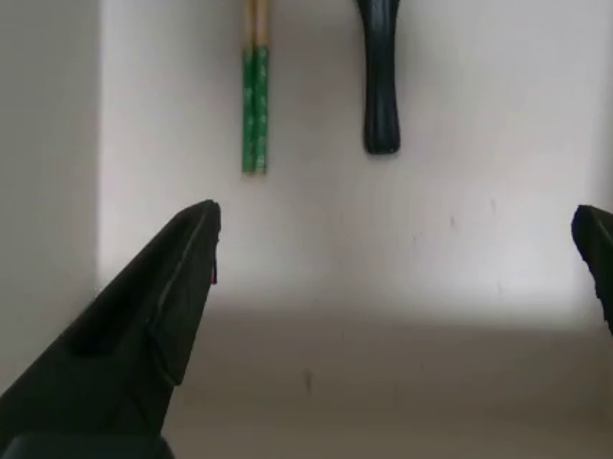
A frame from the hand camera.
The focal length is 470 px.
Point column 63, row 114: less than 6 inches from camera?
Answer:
No.
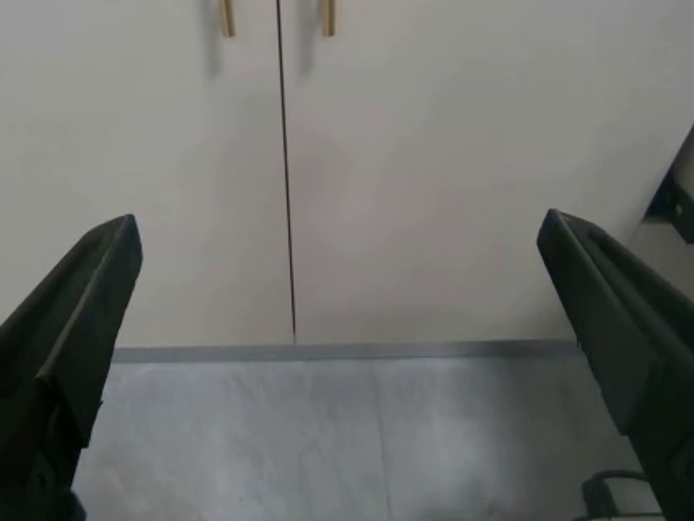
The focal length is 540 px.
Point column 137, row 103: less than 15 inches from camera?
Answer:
No.
